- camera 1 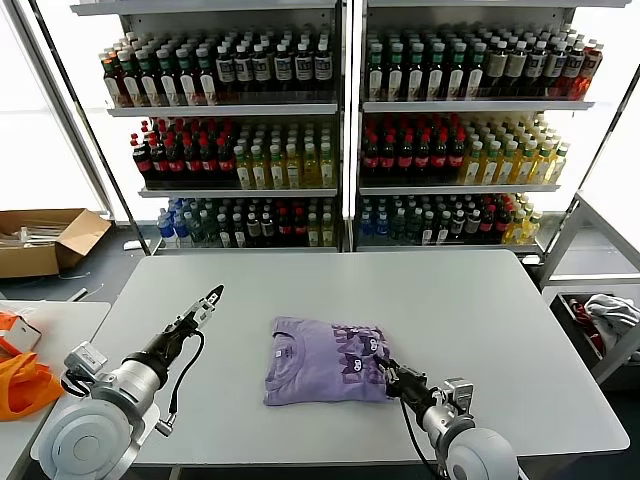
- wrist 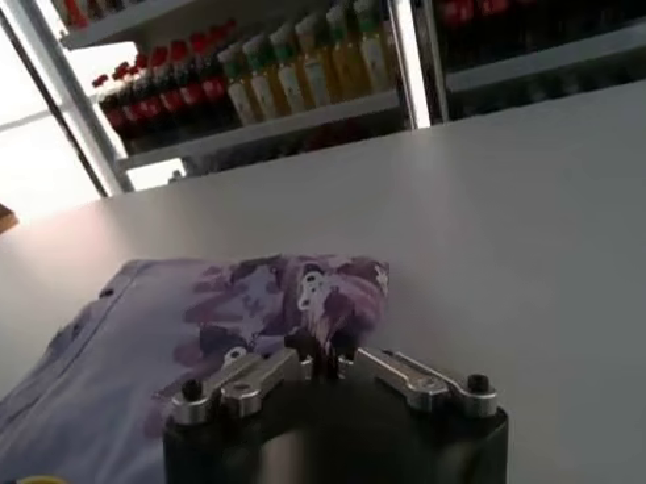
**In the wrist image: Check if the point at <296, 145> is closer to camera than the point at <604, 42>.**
Nope.

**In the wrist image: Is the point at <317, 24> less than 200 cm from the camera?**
Yep.

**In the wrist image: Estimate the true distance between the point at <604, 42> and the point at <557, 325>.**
86.2 cm or so.

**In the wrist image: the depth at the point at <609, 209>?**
I'd estimate 30.2 cm.

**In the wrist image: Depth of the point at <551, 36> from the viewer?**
90.5 cm, roughly.

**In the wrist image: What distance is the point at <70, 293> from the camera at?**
45.8 cm or so.

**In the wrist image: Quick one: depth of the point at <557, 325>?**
Roughly 23.6 cm.

